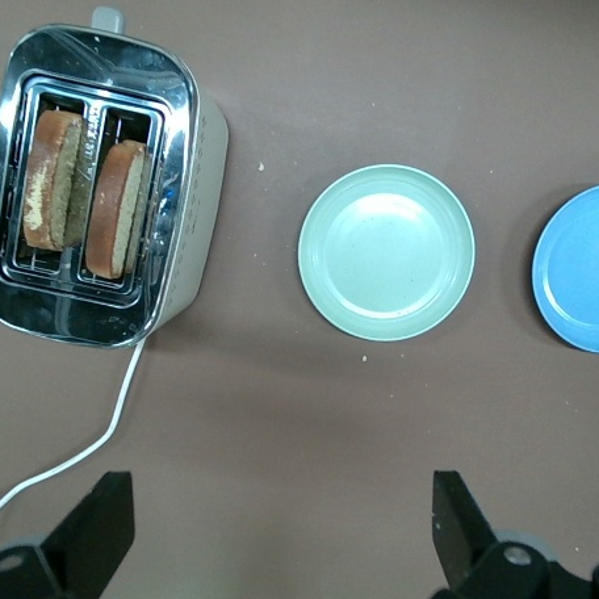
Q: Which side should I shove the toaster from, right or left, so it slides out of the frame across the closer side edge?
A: right
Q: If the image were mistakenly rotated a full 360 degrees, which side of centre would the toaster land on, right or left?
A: left
